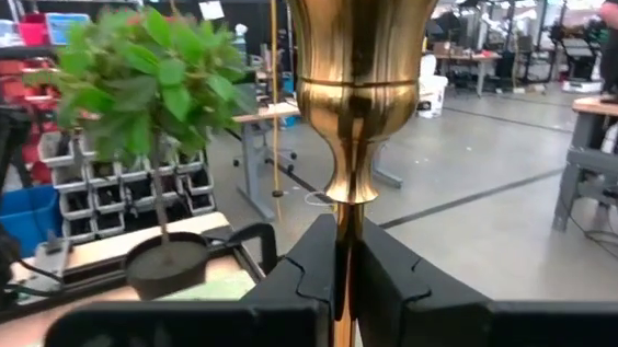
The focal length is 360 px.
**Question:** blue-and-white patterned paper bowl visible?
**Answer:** no

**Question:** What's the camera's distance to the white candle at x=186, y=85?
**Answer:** There isn't a white candle in this view.

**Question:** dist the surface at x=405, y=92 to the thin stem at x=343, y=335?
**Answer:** From the surface at x=405, y=92 to the thin stem at x=343, y=335 it is 64 millimetres.

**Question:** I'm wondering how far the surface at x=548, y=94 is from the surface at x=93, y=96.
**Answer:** The 3D distance between the surface at x=93, y=96 and the surface at x=548, y=94 comes to 6735 millimetres.

